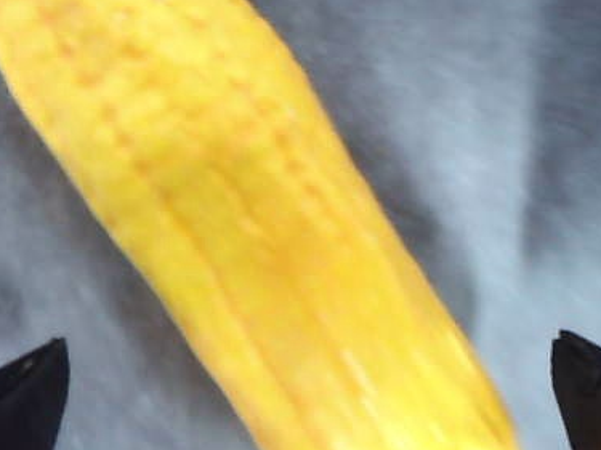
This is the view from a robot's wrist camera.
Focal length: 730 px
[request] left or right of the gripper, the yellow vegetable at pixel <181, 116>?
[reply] Left, judging by the image.
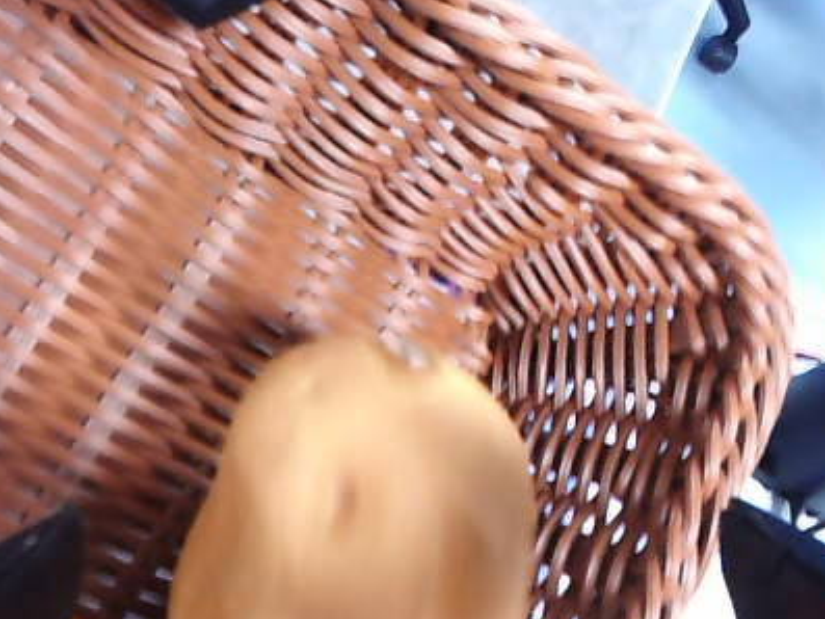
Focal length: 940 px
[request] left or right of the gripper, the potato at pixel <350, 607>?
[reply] Left, judging by the image.
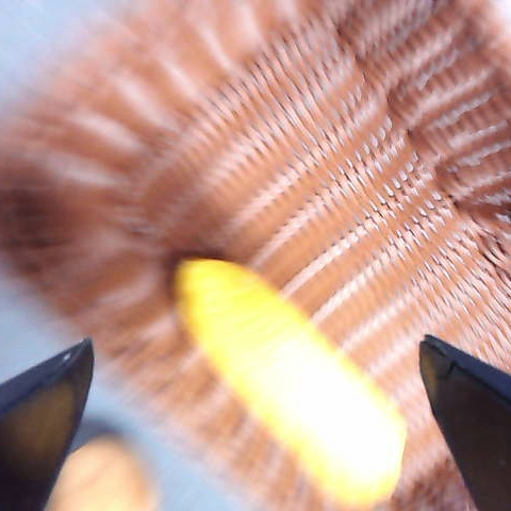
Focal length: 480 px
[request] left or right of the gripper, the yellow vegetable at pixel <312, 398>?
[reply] Right, judging by the image.
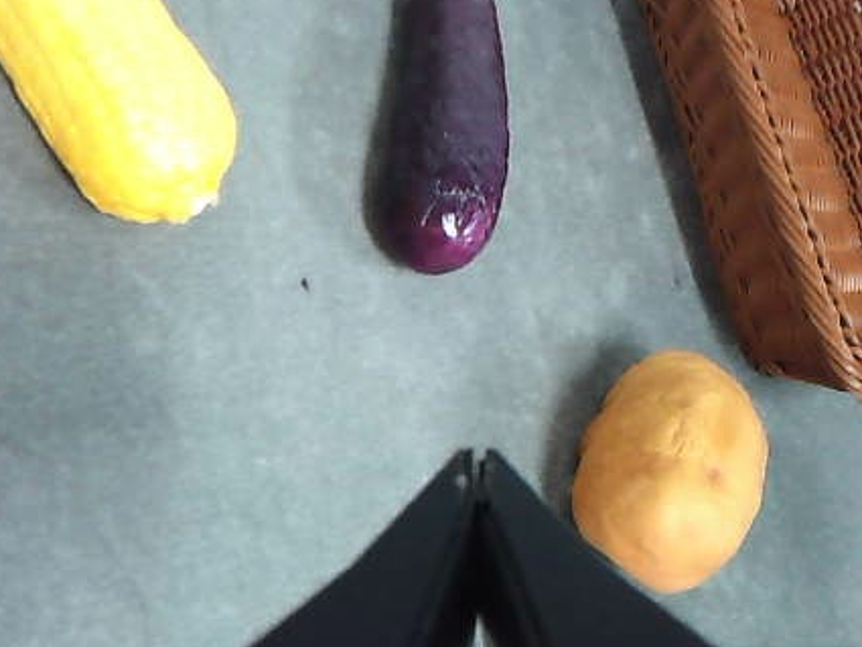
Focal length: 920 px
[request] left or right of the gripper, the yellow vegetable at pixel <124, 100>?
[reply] Left, judging by the image.
